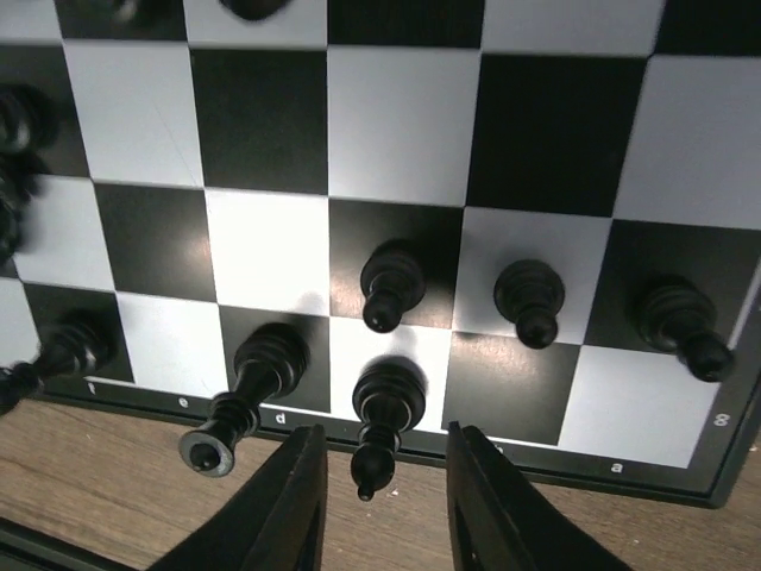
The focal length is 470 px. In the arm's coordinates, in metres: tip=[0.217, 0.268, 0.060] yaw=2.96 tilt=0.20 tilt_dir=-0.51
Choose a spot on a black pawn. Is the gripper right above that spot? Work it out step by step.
Black pawn: pixel (529, 292)
Where the gripper would land: (393, 425)
Error right in the image ≈ 0.027 m
Error up in the image ≈ 0.029 m
Image right, in the arm's axes = (cos(yaw), sin(yaw)) = (cos(2.96), sin(2.96)) = (-0.984, 0.181)
Image up, in the arm's axes = (-sin(yaw), cos(yaw)) = (-0.181, -0.984)
Move = error right × image right + error up × image up = 0.027 × (-0.984, 0.181) + 0.029 × (-0.181, -0.984) = (-0.032, -0.024) m
Goal = tip + move = (0.217, 0.268) + (-0.032, -0.024) = (0.185, 0.244) m
Length of the move = √((-0.032)² + (-0.024)²) = 0.040 m
Lined up (within 0.02 m)? 0.040 ≥ 0.02, so no
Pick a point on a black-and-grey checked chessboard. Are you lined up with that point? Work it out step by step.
Black-and-grey checked chessboard: pixel (233, 161)
Where the gripper would land: (393, 425)
Error right in the image ≈ -0.042 m
Error up in the image ≈ 0.054 m
Image right, in the arm's axes = (cos(yaw), sin(yaw)) = (cos(2.96), sin(2.96)) = (-0.984, 0.181)
Image up, in the arm's axes = (-sin(yaw), cos(yaw)) = (-0.181, -0.984)
Move = error right × image right + error up × image up = -0.042 × (-0.984, 0.181) + 0.054 × (-0.181, -0.984) = (0.032, -0.061) m
Goal = tip + move = (0.217, 0.268) + (0.032, -0.061) = (0.249, 0.207) m
Length of the move = √(0.032² + (-0.061)²) = 0.069 m
Lined up (within 0.02 m)? 0.069 ≥ 0.02, so no
